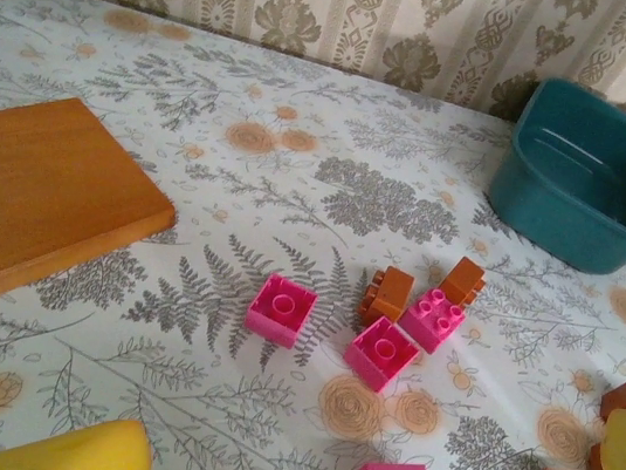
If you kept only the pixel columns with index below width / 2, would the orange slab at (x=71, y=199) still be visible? yes
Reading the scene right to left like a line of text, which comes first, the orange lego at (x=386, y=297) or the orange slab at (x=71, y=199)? the orange lego
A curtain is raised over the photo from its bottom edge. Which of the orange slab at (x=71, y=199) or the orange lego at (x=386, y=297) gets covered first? the orange lego
